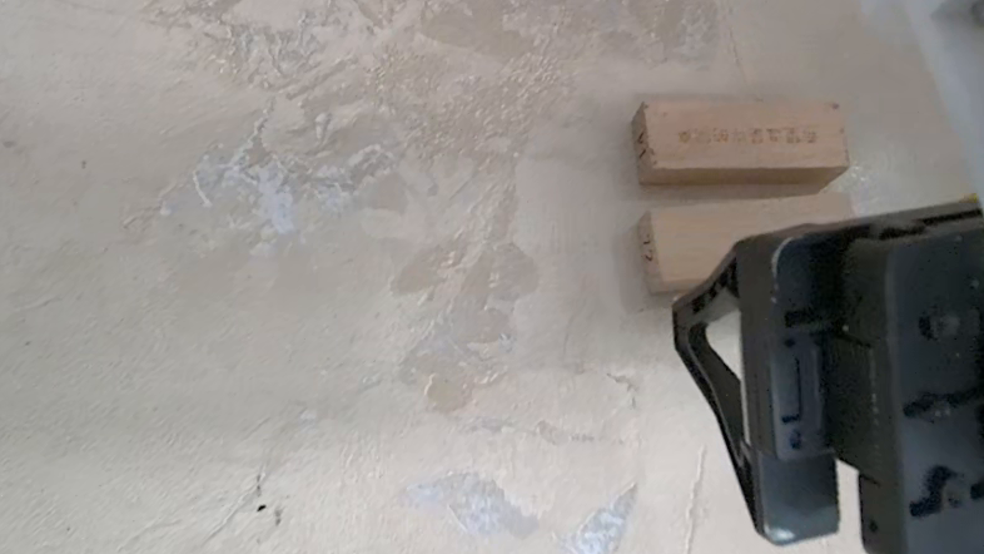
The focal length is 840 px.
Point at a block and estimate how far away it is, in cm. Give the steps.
Location: (704, 141)
Endpoints: (635, 142), (846, 142)
Apparent span = 846 - 635 = 211 px
Physical span: about 7.9 cm
Distance from the camera = focal length * physical span / apparent span = 840 * 7.9 / 211 = 31.5 cm
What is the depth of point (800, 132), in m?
0.305
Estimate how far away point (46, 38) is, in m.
0.291
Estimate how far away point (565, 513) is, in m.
0.266
